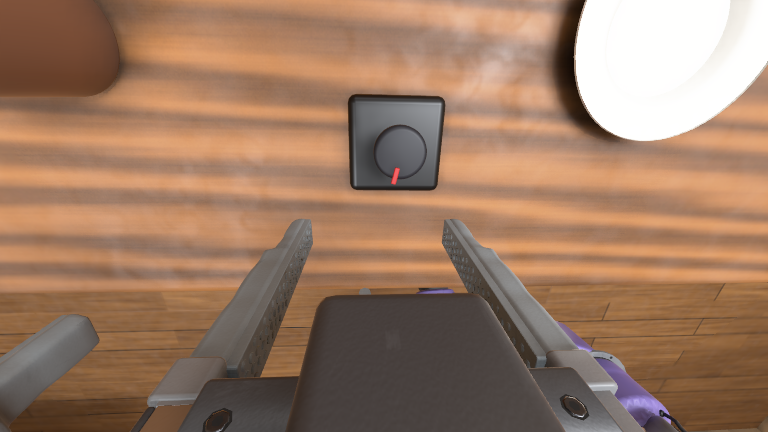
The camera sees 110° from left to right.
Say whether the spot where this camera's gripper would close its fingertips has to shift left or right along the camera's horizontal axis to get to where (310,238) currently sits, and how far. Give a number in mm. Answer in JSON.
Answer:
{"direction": "left", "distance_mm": 39}

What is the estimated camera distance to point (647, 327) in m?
1.60

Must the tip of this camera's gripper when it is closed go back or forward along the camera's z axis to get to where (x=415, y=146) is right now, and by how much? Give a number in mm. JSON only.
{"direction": "forward", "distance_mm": 48}

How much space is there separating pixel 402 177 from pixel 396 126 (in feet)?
0.13

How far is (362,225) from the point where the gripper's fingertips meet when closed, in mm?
126

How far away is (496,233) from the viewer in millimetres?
306

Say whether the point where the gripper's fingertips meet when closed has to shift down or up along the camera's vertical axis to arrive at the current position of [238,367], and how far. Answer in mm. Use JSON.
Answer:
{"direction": "down", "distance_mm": 31}

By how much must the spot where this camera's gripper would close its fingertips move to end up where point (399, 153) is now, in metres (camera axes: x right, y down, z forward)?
(0.016, -0.060, 0.050)

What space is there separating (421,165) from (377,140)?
0.04m

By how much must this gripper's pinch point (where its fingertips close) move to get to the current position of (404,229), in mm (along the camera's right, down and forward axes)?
(26, 5, 129)

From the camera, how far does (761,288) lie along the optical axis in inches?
60.18

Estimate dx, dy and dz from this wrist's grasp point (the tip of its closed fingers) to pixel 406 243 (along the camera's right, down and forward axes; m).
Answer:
(0.029, 0.022, 0.136)

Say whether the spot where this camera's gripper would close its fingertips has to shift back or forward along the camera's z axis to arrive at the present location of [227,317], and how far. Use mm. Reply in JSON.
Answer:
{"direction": "back", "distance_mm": 83}

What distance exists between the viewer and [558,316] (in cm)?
153.0

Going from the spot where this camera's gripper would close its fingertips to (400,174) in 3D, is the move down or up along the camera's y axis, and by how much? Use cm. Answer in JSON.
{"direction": "up", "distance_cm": 4.4}

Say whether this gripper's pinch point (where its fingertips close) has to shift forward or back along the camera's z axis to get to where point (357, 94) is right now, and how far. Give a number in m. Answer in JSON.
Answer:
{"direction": "forward", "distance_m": 0.072}

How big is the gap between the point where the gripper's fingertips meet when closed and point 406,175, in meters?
0.07

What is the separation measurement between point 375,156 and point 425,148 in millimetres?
41

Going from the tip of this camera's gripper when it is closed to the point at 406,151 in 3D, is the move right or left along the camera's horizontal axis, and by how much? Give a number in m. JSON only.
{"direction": "right", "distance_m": 0.022}

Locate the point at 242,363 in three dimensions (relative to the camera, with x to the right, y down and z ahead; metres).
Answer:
(-0.038, 0.040, 0.073)
